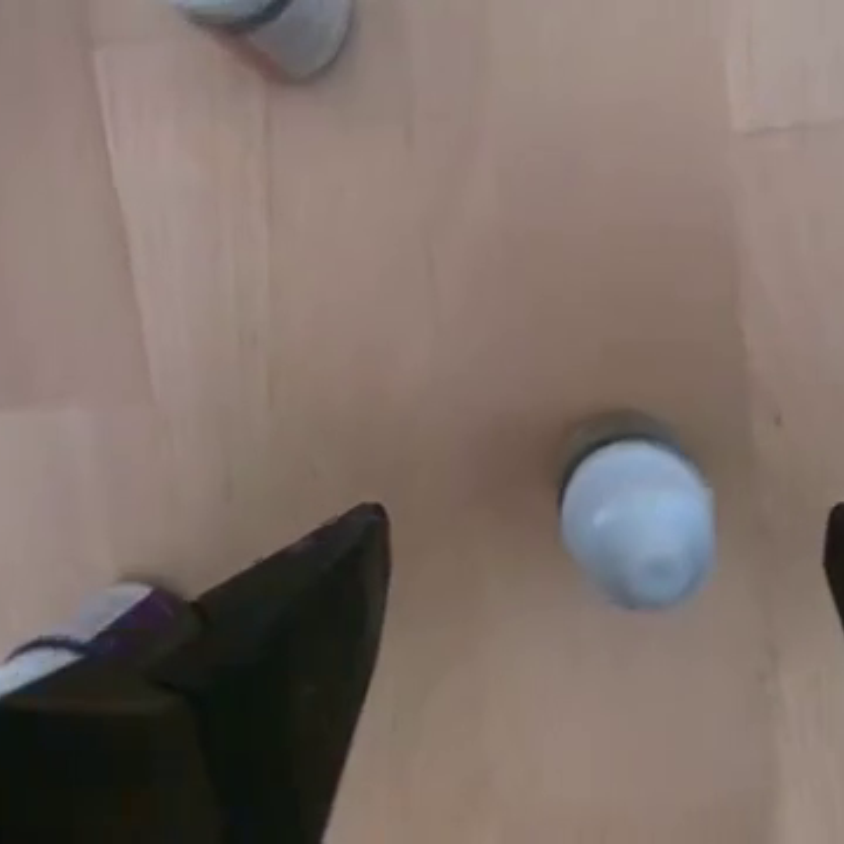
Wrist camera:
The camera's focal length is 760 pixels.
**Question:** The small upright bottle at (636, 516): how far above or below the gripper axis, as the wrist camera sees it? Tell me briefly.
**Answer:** Should be 17 mm up.

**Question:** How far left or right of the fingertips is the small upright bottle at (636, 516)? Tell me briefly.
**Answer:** Approximately 2 mm right.

